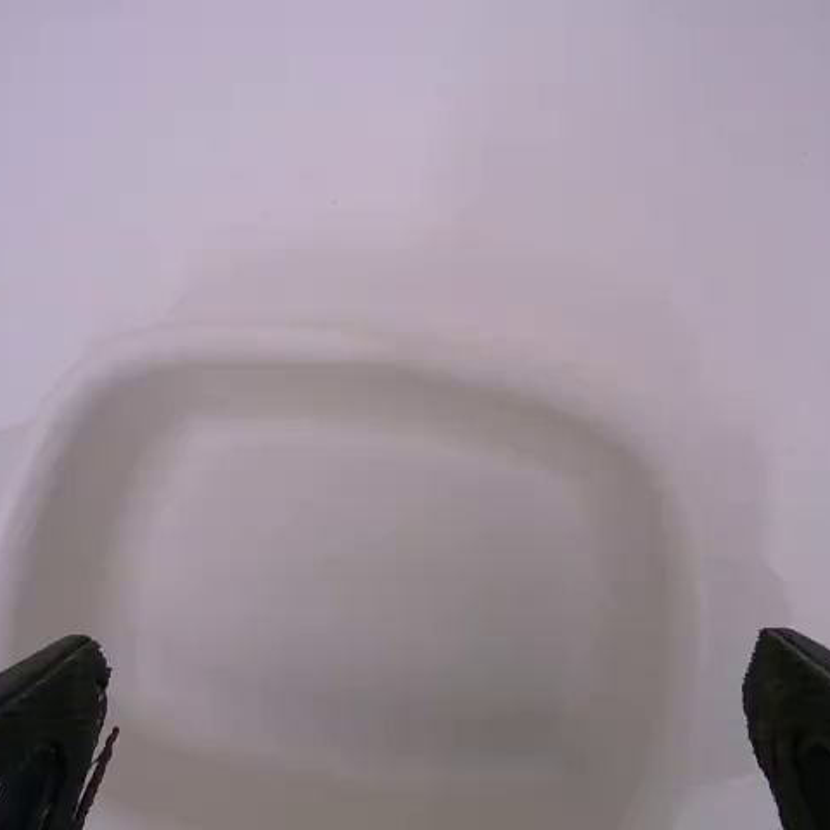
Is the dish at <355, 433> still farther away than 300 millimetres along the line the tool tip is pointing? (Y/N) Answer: N
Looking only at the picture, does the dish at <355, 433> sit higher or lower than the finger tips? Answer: higher
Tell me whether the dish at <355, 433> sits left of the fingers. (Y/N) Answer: Y
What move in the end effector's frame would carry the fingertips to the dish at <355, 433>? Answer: 25 millimetres left / 29 millimetres down / 132 millimetres forward
